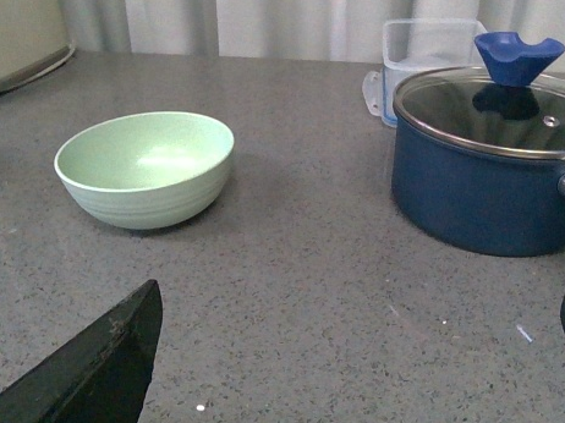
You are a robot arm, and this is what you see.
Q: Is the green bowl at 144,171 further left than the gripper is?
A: yes
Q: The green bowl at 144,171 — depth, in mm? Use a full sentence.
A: From the lens, the green bowl at 144,171 is about 439 millimeters away.
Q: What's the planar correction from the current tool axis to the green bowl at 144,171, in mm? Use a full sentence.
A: The in-plane displacement from the gripper axis to the green bowl at 144,171 amounts to 160 millimeters left and 140 millimeters down.
